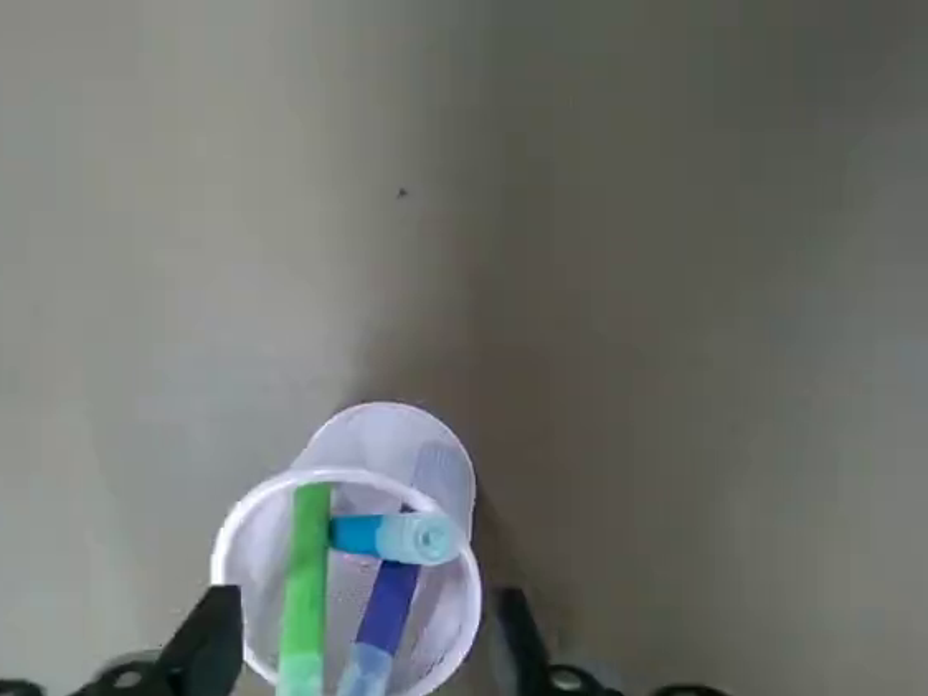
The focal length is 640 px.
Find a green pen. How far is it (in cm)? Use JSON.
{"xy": [298, 691], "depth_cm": 20.3}
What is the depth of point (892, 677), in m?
0.29
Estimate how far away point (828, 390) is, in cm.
26.4
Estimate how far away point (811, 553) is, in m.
0.28
